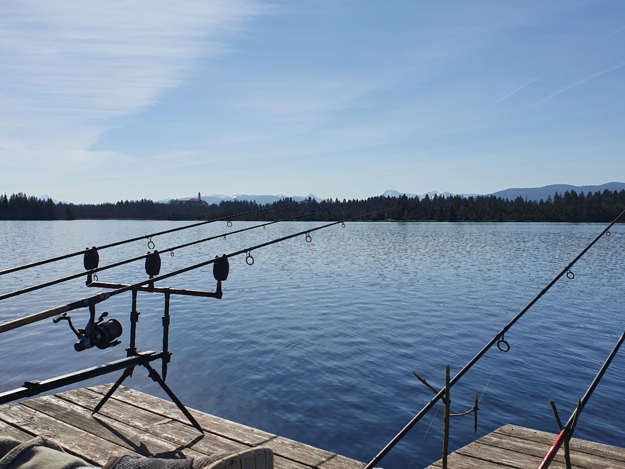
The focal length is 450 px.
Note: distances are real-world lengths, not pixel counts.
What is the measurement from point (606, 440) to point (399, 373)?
4233 millimetres

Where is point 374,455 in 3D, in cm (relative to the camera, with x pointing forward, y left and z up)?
(726, -99, -353)

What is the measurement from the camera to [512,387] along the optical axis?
1021cm

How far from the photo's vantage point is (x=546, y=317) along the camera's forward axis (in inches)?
689

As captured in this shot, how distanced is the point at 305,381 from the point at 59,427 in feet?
18.9

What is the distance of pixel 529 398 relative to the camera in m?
9.56

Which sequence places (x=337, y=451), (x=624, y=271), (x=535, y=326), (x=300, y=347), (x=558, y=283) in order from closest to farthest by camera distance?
(x=337, y=451), (x=300, y=347), (x=535, y=326), (x=558, y=283), (x=624, y=271)

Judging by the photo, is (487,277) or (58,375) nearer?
(58,375)

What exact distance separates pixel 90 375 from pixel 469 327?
1325cm

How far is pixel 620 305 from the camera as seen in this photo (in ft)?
63.2

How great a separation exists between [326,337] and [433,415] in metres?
5.21

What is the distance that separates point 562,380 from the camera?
10688 mm

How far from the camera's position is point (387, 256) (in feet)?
126

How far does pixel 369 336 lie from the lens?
45.8 ft

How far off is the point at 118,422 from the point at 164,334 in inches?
48.6

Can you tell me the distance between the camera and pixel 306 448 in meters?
4.98

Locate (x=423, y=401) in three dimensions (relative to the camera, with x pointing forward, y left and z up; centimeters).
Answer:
(944, -231, -347)

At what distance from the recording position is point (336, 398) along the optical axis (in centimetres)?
930

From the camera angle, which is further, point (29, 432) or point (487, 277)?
point (487, 277)

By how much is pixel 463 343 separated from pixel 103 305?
46.0 ft

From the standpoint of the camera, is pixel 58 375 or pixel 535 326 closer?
pixel 58 375

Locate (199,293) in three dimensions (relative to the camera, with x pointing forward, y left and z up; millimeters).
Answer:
(5535, 1377, -725)

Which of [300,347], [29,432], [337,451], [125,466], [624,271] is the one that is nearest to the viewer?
[125,466]
